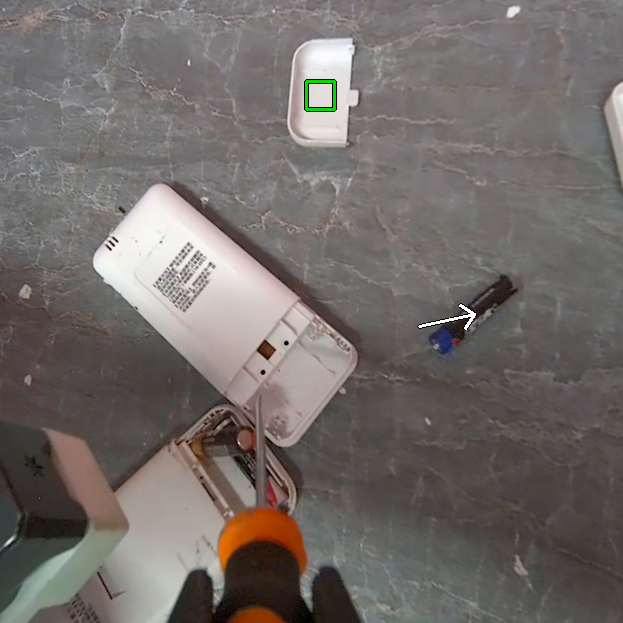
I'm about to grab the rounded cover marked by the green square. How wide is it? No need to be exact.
Around 4 centimeters.
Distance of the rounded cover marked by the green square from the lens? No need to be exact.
Around 26 centimeters.
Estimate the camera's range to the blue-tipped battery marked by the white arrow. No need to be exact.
Around 22 centimeters.
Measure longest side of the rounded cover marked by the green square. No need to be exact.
Around 6 centimeters.
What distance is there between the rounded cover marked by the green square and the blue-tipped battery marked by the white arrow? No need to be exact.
Around 13 centimeters.
